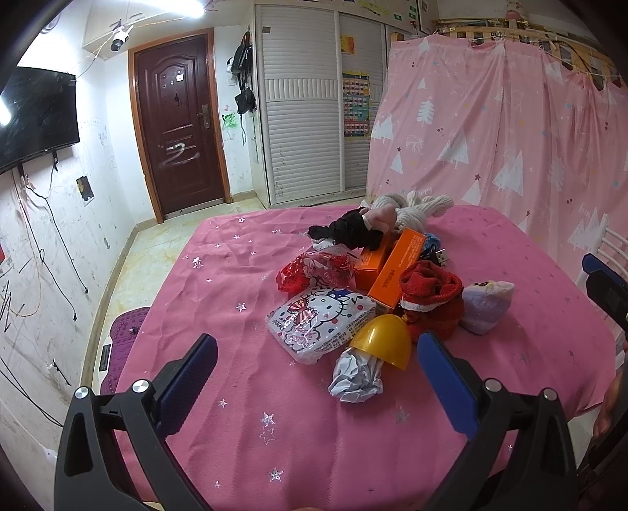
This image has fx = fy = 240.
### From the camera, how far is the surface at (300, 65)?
1.382 m, roughly.

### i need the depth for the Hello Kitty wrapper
0.179 m, roughly.

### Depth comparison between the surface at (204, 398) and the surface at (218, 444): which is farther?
Probably the surface at (204, 398).

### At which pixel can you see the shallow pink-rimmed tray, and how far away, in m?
I can't spot any shallow pink-rimmed tray.

